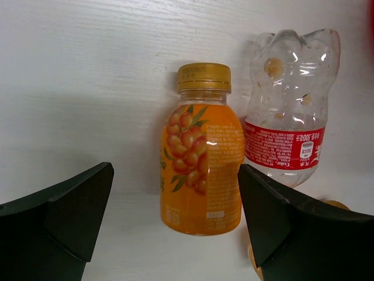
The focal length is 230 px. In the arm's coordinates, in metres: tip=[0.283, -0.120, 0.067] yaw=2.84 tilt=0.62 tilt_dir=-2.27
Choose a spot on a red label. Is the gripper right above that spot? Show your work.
Red label: pixel (283, 146)
Going straight down, the gripper lands at: (173, 167)
Error right in the picture: about 0.080 m
Error up in the picture: about 0.009 m
Picture right, in the arm's axes = (cos(yaw), sin(yaw)) = (cos(2.84), sin(2.84)) = (-0.955, 0.297)
Picture up, in the arm's axes = (-sin(yaw), cos(yaw)) = (-0.297, -0.955)
Move = error right * picture right + error up * picture up = 0.080 * (-0.955, 0.297) + 0.009 * (-0.297, -0.955) = (-0.079, 0.015) m
Goal = tip + move = (0.283, -0.120) + (-0.079, 0.015) = (0.204, -0.105) m
Length of the move = sqrt((-0.079)^2 + 0.015^2) = 0.080 m
Lined up (within 0.02 m)? 0.080 >= 0.02, so no
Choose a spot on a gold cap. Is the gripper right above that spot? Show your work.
Gold cap: pixel (203, 77)
Going straight down, the gripper lands at: (173, 167)
Error right in the picture: about 0.024 m
Error up in the picture: about 0.056 m
Picture right, in the arm's axes = (cos(yaw), sin(yaw)) = (cos(2.84), sin(2.84)) = (-0.955, 0.297)
Picture up, in the arm's axes = (-sin(yaw), cos(yaw)) = (-0.297, -0.955)
Move = error right * picture right + error up * picture up = 0.024 * (-0.955, 0.297) + 0.056 * (-0.297, -0.955) = (-0.040, -0.046) m
Goal = tip + move = (0.283, -0.120) + (-0.040, -0.046) = (0.243, -0.166) m
Length of the move = sqrt((-0.040)^2 + (-0.046)^2) = 0.061 m
Lined up (within 0.02 m)? 0.061 >= 0.02, so no
